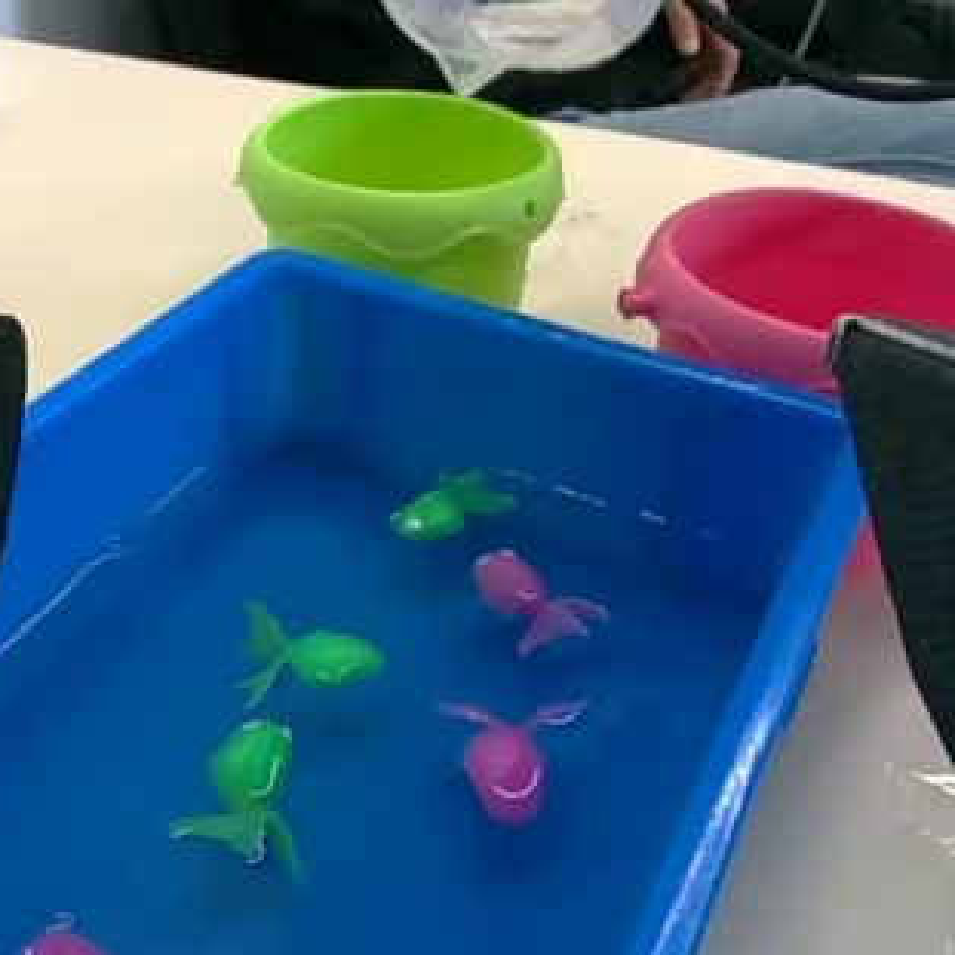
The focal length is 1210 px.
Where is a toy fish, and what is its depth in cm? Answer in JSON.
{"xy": [253, 763], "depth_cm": 27.8}
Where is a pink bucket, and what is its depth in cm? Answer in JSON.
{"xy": [806, 265], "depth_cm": 40.5}
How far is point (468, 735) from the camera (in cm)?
29.8
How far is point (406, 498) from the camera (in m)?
0.38
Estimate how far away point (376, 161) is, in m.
0.47
